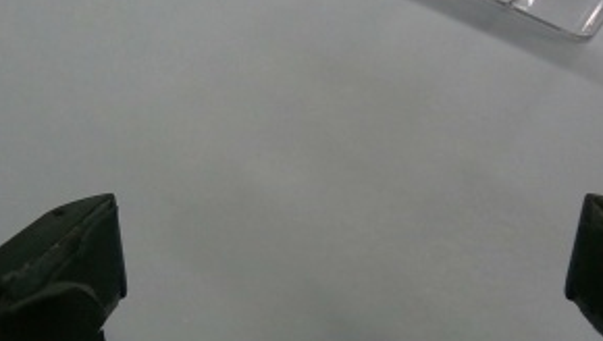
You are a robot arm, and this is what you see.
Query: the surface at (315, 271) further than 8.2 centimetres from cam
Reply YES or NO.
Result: YES
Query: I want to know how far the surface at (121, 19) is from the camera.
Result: 0.251 metres
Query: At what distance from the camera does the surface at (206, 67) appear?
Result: 0.230 metres
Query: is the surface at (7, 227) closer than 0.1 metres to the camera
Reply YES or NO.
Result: NO
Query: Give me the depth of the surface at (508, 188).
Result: 0.190 metres
